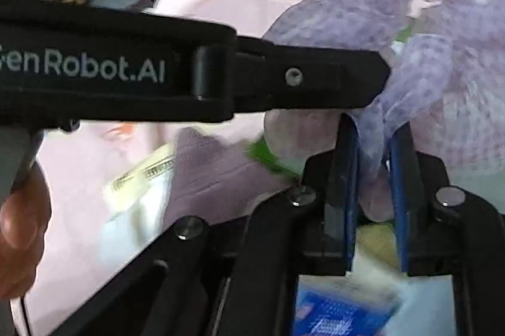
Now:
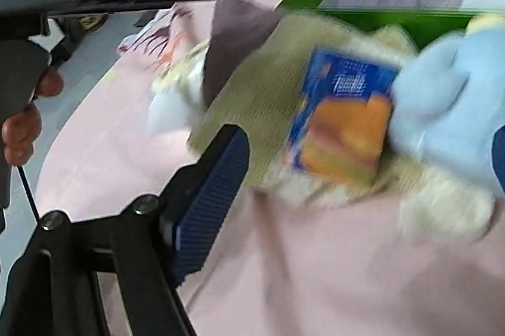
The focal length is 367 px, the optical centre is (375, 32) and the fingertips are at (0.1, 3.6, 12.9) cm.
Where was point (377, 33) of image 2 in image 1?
[368, 232]
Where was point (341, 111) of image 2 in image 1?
out of view
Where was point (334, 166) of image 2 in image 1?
out of view
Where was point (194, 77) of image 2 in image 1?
[148, 208]
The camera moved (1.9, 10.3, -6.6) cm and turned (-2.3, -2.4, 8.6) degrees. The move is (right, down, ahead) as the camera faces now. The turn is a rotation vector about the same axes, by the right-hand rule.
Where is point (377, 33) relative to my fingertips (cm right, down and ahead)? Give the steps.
Match in image 1: (368, 232)
Lens distortion: too large to triangulate
Depth by eye ≈ 25.6 cm
Right of the camera = (x - centre x) · depth / focal length = (377 - 375) · 25.6 / 367 = 0.1 cm
Down from the camera = (y - centre y) · depth / focal length = (33 - 32) · 25.6 / 367 = 0.1 cm
Offset = (right, down, depth) - fingertips = (0.1, 0.1, 25.6) - (0.1, 3.6, 12.9) = (0.0, -3.5, 12.7) cm
Between the fingers? no
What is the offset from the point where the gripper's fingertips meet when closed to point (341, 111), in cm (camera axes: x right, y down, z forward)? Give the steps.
Match in image 1: out of view, so can't triangulate
Depth by eye ≈ 19.3 cm
Right of the camera = (x - centre x) · depth / focal length = (341 - 375) · 19.3 / 367 = -1.8 cm
Down from the camera = (y - centre y) · depth / focal length = (111 - 32) · 19.3 / 367 = 4.2 cm
Offset = (right, down, depth) - fingertips = (-1.8, 4.2, 19.3) - (0.1, 3.6, 12.9) = (-1.9, 0.6, 6.4) cm
Between the fingers? no
